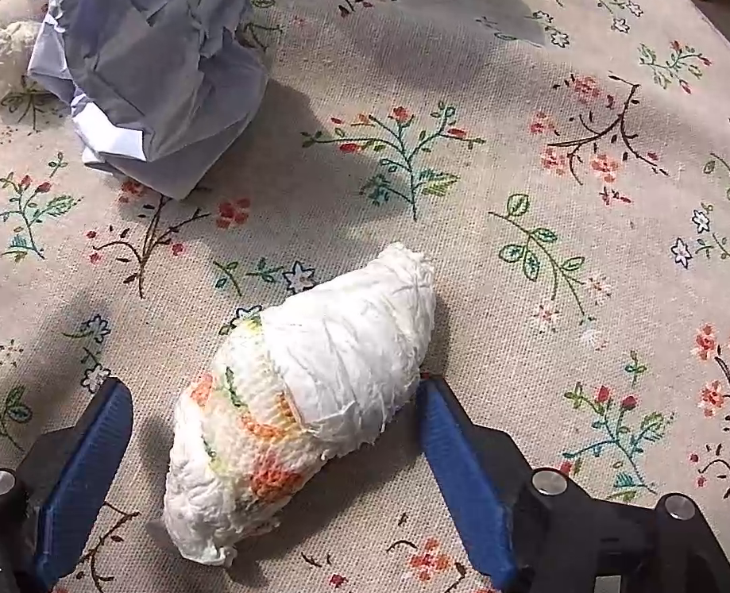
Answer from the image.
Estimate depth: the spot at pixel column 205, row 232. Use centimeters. About 13.7 centimeters
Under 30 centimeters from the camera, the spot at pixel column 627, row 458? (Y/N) Y
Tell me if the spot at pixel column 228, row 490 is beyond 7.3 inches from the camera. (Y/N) N
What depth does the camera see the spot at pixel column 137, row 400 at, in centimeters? About 12.0 centimeters
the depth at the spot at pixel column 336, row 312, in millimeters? About 104 millimeters
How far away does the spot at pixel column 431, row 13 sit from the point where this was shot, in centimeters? About 15.6 centimeters
